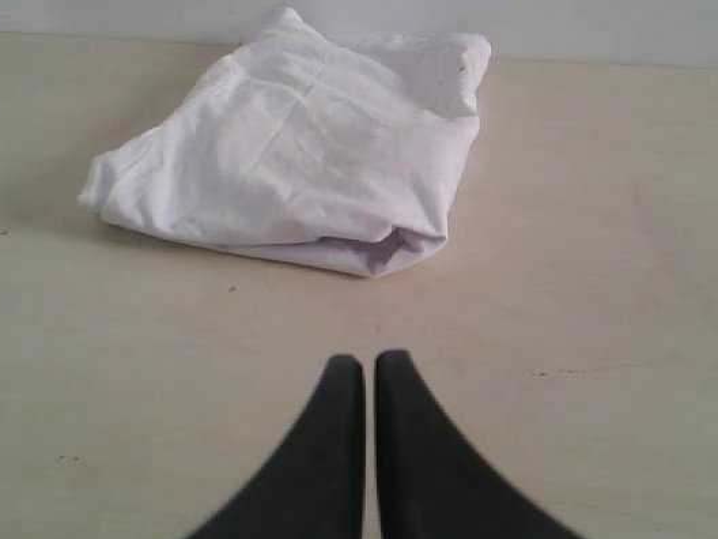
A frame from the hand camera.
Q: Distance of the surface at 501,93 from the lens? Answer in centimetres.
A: Depth: 58.9 centimetres.
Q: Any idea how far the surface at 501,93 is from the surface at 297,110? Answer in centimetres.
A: approx 20.0 centimetres
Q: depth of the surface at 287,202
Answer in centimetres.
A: It's 40.1 centimetres away.
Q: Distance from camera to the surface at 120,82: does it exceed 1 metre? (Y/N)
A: N
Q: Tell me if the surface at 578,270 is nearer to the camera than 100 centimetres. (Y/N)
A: Y
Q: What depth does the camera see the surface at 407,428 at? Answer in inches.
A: I'd say 3.5 inches.
